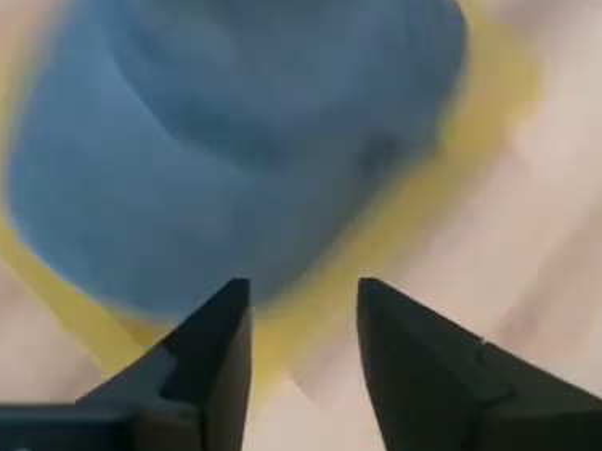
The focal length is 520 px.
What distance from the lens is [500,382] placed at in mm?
65

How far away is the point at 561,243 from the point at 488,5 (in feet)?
0.522

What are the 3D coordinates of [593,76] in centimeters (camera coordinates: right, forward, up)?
(19.5, 36.1, 10.0)

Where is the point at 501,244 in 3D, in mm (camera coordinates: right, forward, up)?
(121, 326, -12)

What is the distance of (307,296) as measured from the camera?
0.295 metres

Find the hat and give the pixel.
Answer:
(222, 113)

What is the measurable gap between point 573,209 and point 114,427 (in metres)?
0.358

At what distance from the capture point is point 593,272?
339 mm

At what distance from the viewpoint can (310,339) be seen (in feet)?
0.961

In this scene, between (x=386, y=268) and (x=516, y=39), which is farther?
(x=516, y=39)

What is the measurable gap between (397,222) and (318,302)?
0.219 feet

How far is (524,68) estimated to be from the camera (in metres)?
0.346

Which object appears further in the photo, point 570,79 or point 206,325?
point 570,79

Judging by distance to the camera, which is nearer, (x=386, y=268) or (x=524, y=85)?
(x=386, y=268)

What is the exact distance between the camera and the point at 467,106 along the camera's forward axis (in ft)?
1.086

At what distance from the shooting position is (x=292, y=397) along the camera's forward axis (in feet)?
0.944

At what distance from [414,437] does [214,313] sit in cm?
3.6

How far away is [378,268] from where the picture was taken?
30.6cm
